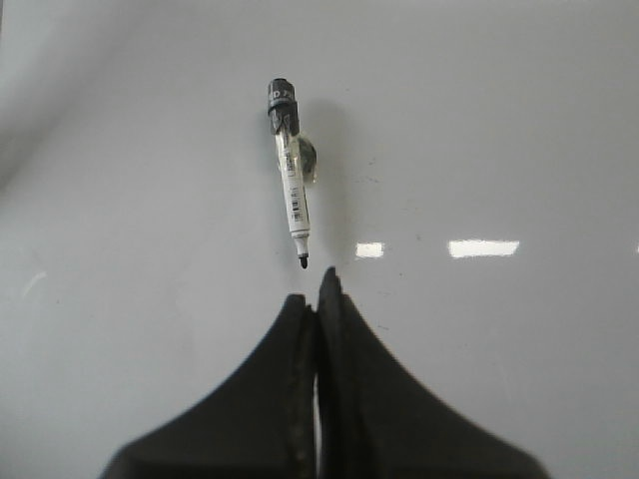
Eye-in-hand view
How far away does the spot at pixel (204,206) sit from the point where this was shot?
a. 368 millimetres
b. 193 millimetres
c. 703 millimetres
a
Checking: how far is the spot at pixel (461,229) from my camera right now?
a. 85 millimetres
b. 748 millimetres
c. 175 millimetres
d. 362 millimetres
d
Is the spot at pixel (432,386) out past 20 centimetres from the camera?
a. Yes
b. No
a
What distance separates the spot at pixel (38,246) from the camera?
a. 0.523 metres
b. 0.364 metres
b
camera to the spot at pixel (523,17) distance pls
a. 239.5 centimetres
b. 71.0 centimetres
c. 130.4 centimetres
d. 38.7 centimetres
d
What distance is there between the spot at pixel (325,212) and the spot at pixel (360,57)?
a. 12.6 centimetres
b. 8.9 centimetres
a
